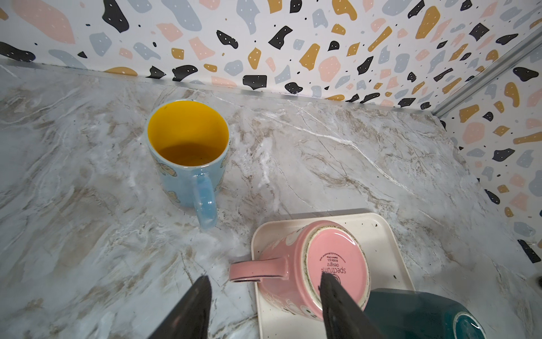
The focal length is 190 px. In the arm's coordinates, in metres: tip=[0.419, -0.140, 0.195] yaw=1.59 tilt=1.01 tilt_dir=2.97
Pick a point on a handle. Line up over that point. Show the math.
Handle: pixel (247, 271)
Spot straight below the gripper: (224, 292)
Offset right in the image ≈ 0.013 m
Offset up in the image ≈ 0.017 m
Image right, in the arm's axes = (cos(yaw), sin(yaw)) = (cos(1.59), sin(1.59)) = (-0.019, 1.000)
Image up, in the arm's axes = (-sin(yaw), cos(yaw)) = (-1.000, -0.019)
Move = offset right × image right + offset up × image up = 0.013 × (-0.019, 1.000) + 0.017 × (-1.000, -0.019) = (-0.017, 0.013) m
Target = tip + move = (0.419, -0.140) + (-0.017, 0.013) = (0.402, -0.127) m
Distance to move = √((-0.017)² + 0.013²) = 0.021 m
Lined up already (within 0.02 m)? 0.021 ≥ 0.02, so no
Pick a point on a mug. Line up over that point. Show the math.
Mug: pixel (187, 132)
Spot straight below the gripper: (224, 292)
Offset right in the image ≈ -0.075 m
Offset up in the image ≈ 0.173 m
Image right, in the arm's axes = (cos(yaw), sin(yaw)) = (cos(1.59), sin(1.59)) = (-0.019, 1.000)
Image up, in the arm's axes = (-sin(yaw), cos(yaw)) = (-1.000, -0.019)
Move = offset right × image right + offset up × image up = -0.075 × (-0.019, 1.000) + 0.173 × (-1.000, -0.019) = (-0.172, -0.078) m
Target = tip + move = (0.419, -0.140) + (-0.172, -0.078) = (0.247, -0.218) m
Distance to move = √((-0.172)² + (-0.078)²) = 0.189 m
Lined up already (within 0.02 m)? 0.189 ≥ 0.02, so no
